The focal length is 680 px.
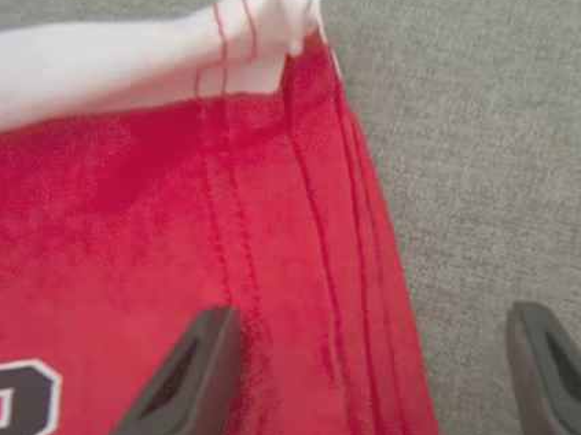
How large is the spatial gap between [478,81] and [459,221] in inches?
1.50

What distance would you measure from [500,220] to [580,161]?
0.022m

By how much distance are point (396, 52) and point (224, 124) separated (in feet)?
0.147

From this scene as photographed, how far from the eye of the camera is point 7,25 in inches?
7.33

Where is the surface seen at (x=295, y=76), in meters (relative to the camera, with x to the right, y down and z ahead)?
(0.002, -0.029, 0.146)

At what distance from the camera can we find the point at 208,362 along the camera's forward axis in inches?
3.78

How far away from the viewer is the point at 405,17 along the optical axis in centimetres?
16.6

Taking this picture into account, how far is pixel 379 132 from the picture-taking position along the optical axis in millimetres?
144

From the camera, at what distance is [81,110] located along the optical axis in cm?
13.6

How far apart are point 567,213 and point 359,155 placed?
4.2 cm

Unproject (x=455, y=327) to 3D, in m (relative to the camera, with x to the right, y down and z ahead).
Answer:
(0.028, 0.019, 0.114)

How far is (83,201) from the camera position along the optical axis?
0.133 meters

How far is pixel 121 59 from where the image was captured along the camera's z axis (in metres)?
0.132

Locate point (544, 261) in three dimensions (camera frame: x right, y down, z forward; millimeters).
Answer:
(46, 8, 118)

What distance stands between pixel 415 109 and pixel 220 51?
4.1cm

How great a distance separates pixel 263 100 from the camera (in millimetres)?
143

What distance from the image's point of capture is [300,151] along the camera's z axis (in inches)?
5.39

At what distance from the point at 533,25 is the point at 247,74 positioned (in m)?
0.068
